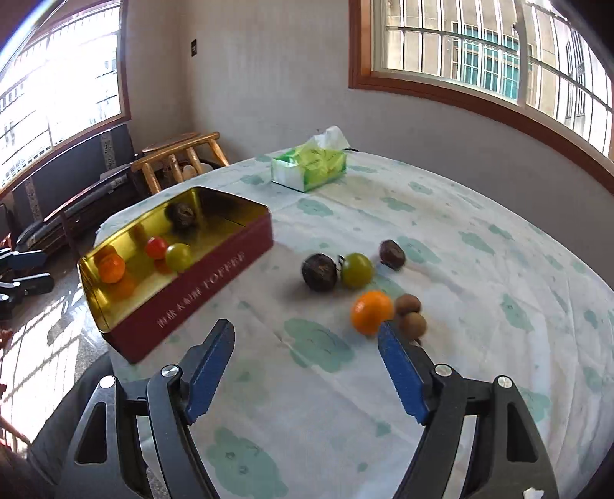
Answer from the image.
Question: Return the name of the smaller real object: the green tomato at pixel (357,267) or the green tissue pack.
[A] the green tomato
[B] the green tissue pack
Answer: [A] the green tomato

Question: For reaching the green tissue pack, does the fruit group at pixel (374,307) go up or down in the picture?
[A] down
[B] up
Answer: [B] up

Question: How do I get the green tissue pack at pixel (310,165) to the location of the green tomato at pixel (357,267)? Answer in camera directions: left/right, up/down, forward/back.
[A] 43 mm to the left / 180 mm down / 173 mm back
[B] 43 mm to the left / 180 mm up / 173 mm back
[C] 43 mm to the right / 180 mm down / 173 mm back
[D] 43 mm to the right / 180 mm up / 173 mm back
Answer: [C] 43 mm to the right / 180 mm down / 173 mm back

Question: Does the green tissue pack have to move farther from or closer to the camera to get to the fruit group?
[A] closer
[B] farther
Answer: [A] closer

